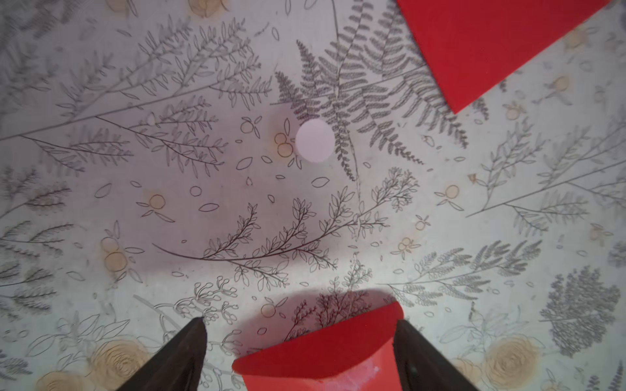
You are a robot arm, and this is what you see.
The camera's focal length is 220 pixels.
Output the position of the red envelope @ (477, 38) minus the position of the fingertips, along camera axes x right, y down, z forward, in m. (0.094, -0.135, 0.025)
